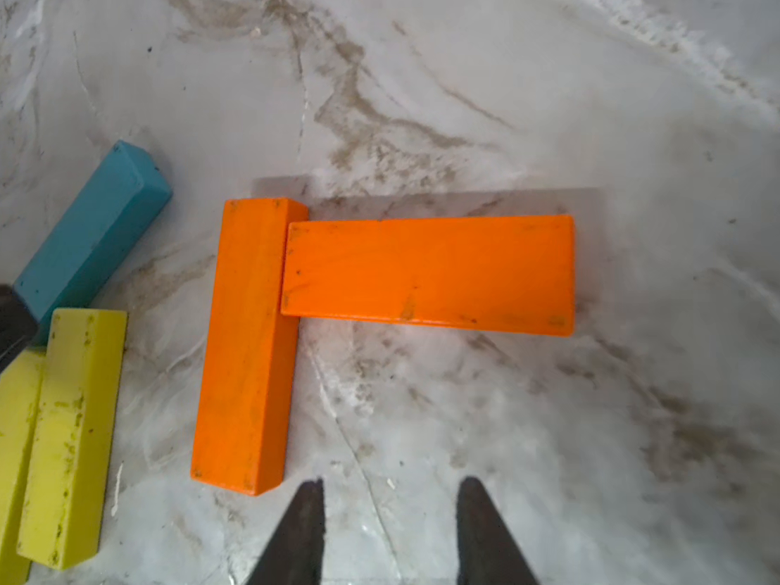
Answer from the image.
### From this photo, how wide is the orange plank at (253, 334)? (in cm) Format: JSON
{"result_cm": 3.1}

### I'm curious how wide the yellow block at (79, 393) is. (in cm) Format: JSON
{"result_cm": 3.1}

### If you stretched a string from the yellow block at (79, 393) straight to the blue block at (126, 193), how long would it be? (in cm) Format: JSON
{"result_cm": 7.6}

